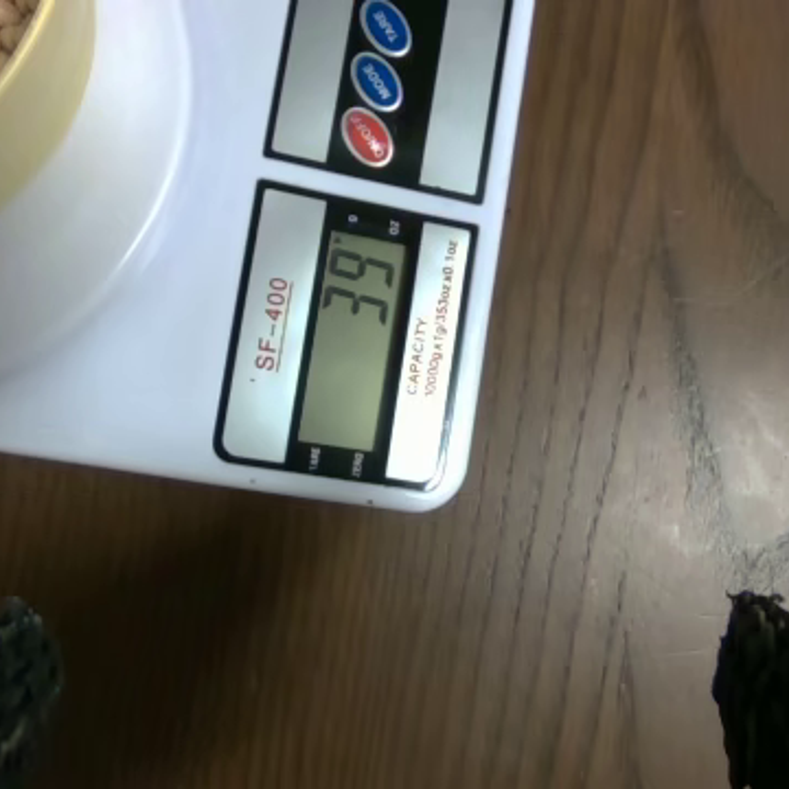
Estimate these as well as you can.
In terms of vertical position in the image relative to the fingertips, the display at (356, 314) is further up.
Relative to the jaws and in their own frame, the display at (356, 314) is 1 centimetre to the left, 1 centimetre up and 10 centimetres forward.
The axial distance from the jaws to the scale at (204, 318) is 9 centimetres.
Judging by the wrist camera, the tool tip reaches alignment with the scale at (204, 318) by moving up.
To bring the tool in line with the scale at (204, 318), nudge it left.
